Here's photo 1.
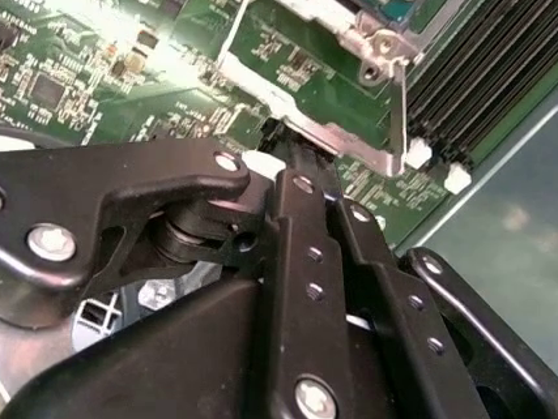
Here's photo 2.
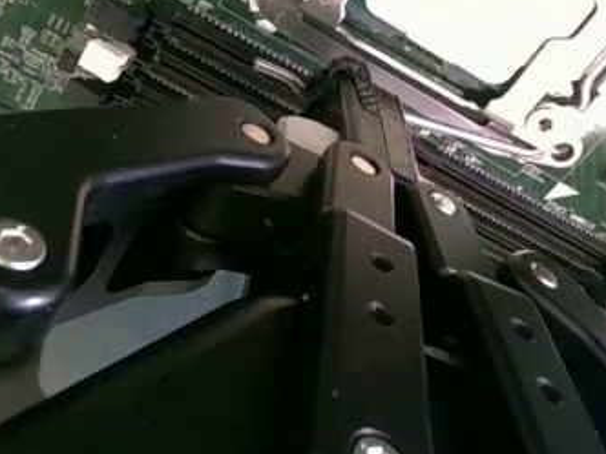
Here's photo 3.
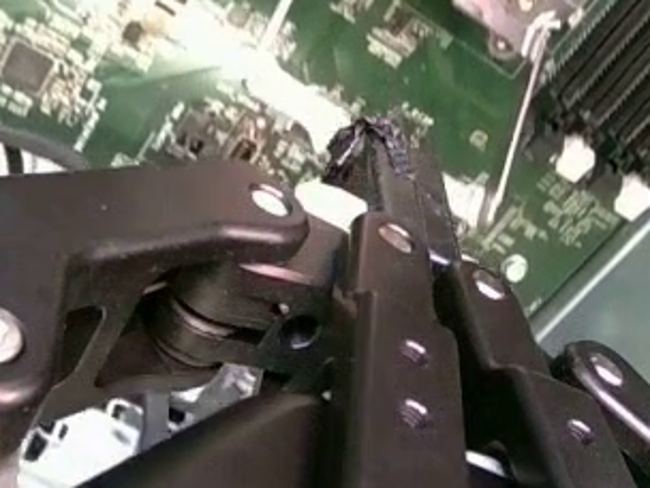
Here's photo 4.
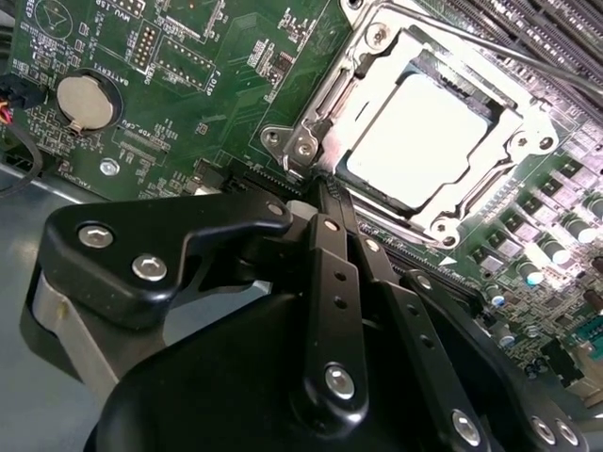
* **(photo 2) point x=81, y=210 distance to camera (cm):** 8
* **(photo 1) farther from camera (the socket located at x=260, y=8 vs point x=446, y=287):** socket located at x=260, y=8
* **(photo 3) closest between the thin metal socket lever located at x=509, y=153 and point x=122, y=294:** point x=122, y=294
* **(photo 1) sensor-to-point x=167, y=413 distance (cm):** 6
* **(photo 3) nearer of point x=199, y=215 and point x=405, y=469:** point x=405, y=469
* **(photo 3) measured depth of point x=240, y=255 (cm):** 11
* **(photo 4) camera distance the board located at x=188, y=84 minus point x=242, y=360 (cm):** 7
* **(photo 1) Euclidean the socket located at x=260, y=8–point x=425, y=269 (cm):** 11
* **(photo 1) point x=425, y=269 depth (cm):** 12
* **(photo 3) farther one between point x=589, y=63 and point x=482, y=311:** point x=589, y=63
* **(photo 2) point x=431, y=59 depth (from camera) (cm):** 16
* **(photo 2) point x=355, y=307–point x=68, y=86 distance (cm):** 10
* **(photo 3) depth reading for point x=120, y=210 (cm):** 10
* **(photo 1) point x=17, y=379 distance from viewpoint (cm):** 7
